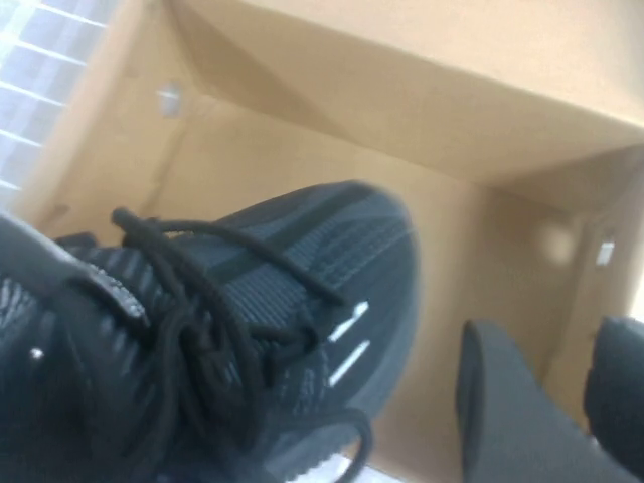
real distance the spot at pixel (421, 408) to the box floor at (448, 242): 11.8 cm
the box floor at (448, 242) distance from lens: 43.5 cm
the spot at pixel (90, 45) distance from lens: 51.6 cm
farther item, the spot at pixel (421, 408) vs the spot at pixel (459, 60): the spot at pixel (421, 408)
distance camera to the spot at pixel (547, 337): 40.7 cm
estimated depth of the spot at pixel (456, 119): 38.0 cm
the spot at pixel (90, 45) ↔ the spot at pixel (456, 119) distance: 32.2 cm
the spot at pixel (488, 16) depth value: 37.3 cm
